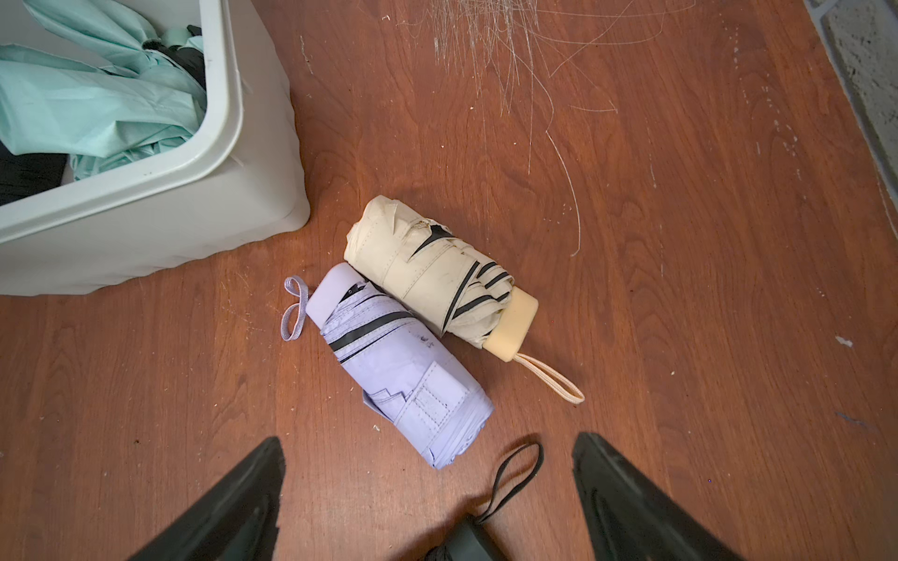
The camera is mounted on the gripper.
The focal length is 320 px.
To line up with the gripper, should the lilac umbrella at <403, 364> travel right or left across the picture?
right
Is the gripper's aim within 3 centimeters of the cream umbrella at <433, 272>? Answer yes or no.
yes
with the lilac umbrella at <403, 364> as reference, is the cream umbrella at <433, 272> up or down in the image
up
